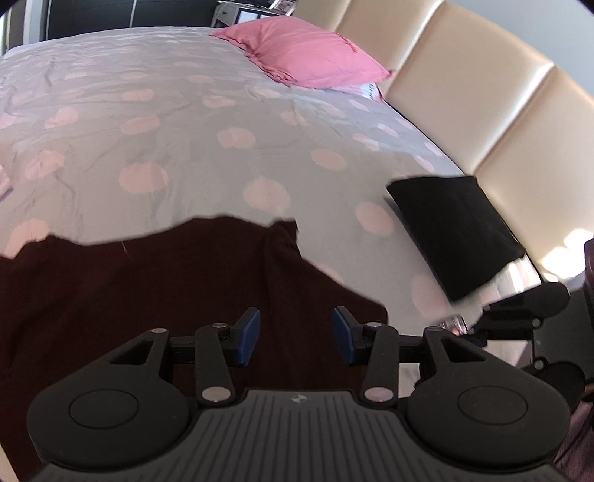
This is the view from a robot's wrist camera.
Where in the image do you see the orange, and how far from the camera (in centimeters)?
There isn't an orange in this view.
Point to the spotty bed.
(185,129)
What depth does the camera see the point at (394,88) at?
It's 88.7 cm away.
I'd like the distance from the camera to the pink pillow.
Approximately 68.7 cm.
